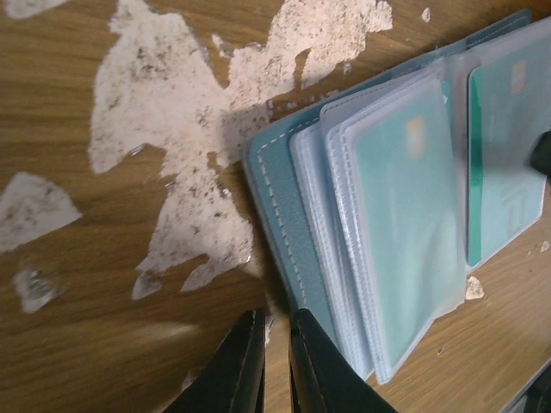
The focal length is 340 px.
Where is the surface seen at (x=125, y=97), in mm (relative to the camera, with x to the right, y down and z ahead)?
(-29, -22, 65)

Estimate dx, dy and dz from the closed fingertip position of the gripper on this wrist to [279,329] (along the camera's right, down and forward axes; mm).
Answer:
(1, 3, 9)

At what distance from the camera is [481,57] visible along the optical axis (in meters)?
0.109

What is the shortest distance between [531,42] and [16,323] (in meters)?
0.173

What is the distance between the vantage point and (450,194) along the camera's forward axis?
12.1 cm

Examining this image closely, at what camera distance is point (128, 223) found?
71 millimetres

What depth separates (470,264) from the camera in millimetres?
147

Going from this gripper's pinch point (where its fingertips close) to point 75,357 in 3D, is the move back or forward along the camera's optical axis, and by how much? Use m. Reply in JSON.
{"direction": "back", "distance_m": 0.025}

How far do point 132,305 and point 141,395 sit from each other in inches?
0.97

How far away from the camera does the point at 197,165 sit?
0.077 metres

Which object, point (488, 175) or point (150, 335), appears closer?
point (150, 335)

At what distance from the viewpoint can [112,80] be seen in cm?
6.3

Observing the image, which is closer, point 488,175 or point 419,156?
point 419,156

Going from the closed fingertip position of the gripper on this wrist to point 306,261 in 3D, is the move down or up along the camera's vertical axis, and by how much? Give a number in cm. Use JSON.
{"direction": "up", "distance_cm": 2.0}

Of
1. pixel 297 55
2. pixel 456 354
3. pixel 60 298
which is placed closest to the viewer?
pixel 60 298

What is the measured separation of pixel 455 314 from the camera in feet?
0.590

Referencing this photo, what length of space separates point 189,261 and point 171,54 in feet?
0.151

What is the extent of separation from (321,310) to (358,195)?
0.035 m

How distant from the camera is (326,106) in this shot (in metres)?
0.082

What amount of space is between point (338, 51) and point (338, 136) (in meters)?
0.031

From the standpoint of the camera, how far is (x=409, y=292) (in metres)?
0.115

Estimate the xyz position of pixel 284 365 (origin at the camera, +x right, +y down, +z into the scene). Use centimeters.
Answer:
(0.3, 5.0, 10.9)

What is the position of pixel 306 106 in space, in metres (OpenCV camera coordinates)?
(0.009, -0.028, 0.091)

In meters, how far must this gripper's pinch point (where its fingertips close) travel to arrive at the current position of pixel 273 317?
0.007

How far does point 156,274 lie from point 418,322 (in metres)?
0.097

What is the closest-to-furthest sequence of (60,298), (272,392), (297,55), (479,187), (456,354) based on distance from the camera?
(60,298) → (297,55) → (272,392) → (479,187) → (456,354)

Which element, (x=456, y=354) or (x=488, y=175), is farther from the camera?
(x=456, y=354)
